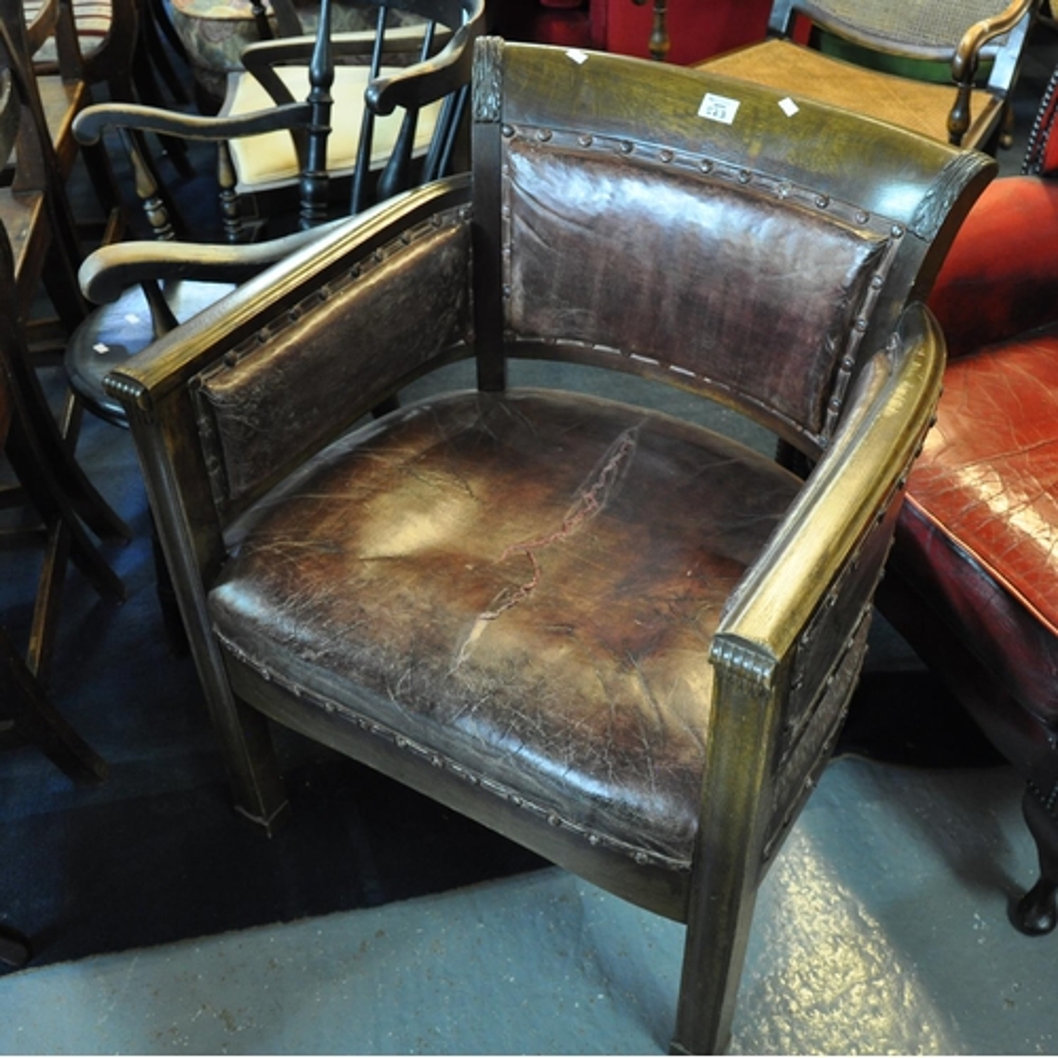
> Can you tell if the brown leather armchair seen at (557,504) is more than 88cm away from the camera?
yes
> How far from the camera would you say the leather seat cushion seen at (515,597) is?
about 163cm
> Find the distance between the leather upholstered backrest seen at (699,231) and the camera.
about 170cm
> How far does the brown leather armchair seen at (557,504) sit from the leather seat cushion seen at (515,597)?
about 16cm
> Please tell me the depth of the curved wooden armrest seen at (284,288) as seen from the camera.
about 164cm
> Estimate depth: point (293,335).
about 166cm
